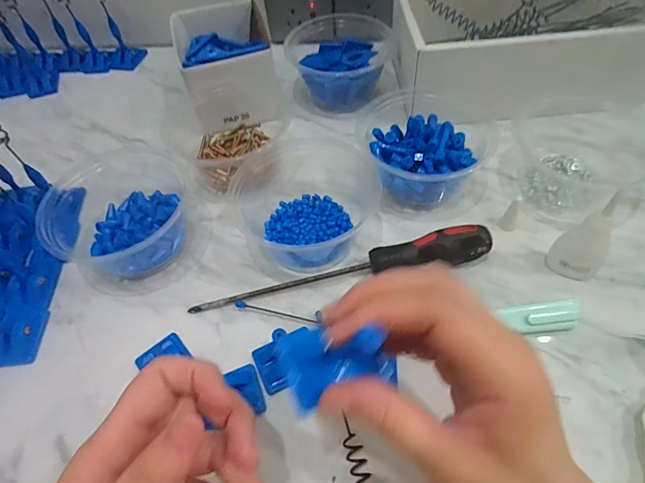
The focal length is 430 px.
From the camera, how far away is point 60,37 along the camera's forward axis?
0.532 m

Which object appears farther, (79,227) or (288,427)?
(79,227)

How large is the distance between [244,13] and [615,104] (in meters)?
0.408

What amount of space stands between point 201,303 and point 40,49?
44.3 centimetres

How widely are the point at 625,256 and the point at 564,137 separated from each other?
13.9 centimetres

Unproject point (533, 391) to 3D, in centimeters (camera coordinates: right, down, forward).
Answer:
(7.9, 5.6, 15.9)

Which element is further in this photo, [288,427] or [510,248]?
[510,248]

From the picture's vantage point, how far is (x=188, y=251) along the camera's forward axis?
377 mm

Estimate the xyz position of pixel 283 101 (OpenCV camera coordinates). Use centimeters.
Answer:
(-4.4, -15.8, 48.0)

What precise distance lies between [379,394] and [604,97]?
1.406 feet

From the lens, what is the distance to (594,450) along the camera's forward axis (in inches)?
10.42

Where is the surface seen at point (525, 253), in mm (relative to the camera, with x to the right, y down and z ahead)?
(166, 10, 347)

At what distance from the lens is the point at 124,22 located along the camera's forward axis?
20.71 inches

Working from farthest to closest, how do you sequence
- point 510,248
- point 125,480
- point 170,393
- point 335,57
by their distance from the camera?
point 335,57 → point 510,248 → point 170,393 → point 125,480

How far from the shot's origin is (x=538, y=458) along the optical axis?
6.40 inches

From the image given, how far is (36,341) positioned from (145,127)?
0.843 feet

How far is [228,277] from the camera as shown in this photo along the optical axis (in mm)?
359

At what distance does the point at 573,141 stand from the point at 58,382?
0.490 metres

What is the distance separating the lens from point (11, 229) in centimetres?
38.4

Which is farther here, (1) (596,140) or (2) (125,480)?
(1) (596,140)

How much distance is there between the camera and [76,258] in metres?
0.379

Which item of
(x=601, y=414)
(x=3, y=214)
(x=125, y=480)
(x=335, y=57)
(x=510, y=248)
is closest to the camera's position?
(x=125, y=480)

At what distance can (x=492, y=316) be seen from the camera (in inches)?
7.12
